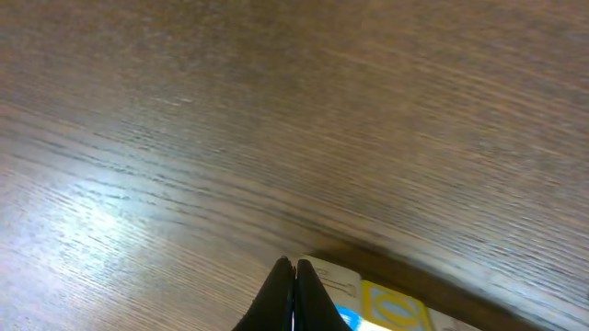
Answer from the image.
(1) Estimate the distance from the camera to the yellow-printed block near [396, 308]. Report lengths in centimeters. Don't use digits.
Solution: thirteen centimetres
(2) Say the depth of the spot at pixel [79, 165]. Report lengths in centimeters. Don't use digits.
Solution: seventeen centimetres
(3) Estimate the distance from the camera to the spot at pixel [236, 140]. Report lengths in centimeters. Don't use digits.
Solution: fourteen centimetres
(4) Tell me the distance from the camera to the spot at pixel [474, 94]. Report lengths in centimeters. Don't use digits.
Solution: twelve centimetres
(5) What is the Euclidean distance between the spot at pixel [79, 165] and the spot at pixel [466, 115] in centimeters? Don't use digits.
Solution: twenty centimetres
(6) Is the spot at pixel [222, 243] nearer to the camera than the spot at pixel [466, 115], or the other way round?
Solution: the spot at pixel [466, 115]
(7) what is distance of the spot at pixel [561, 233] to the camera
Report lengths in centimeters. Don't use digits.
Solution: twelve centimetres
(8) How far is the spot at pixel [202, 28] from me, looking through this camera in centimeters? Don't use digits.
Solution: fourteen centimetres
